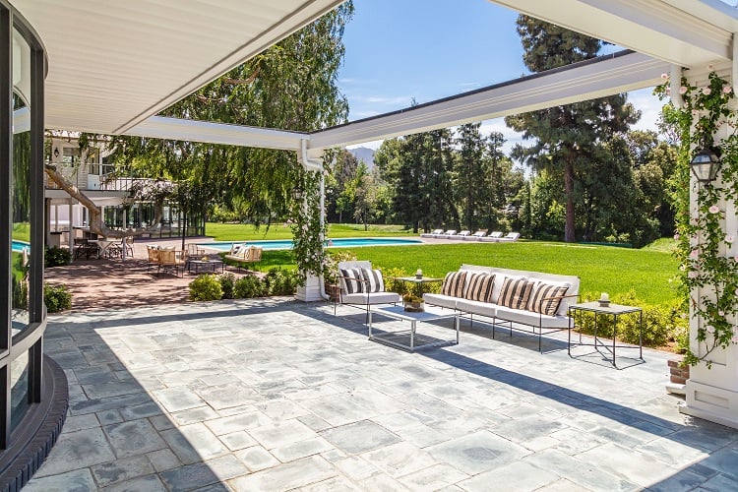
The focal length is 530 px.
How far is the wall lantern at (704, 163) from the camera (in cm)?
414.5
